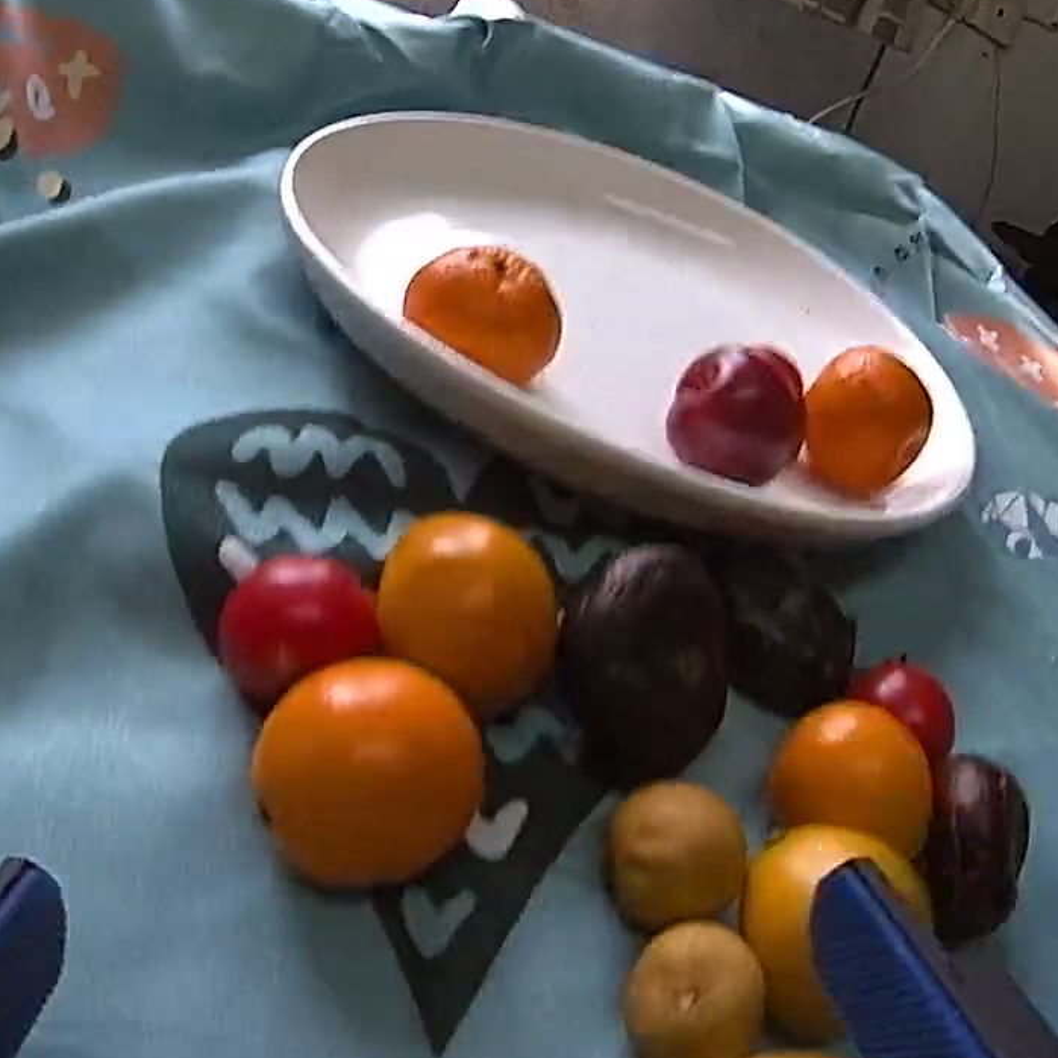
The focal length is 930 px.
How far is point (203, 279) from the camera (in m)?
0.268
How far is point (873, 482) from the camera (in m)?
0.265
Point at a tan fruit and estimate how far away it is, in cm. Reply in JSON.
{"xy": [690, 1002], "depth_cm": 13.7}
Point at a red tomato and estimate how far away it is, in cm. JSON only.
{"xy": [294, 613], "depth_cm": 16.8}
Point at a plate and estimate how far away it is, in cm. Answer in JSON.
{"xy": [664, 270], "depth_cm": 36.6}
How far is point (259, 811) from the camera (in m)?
0.163
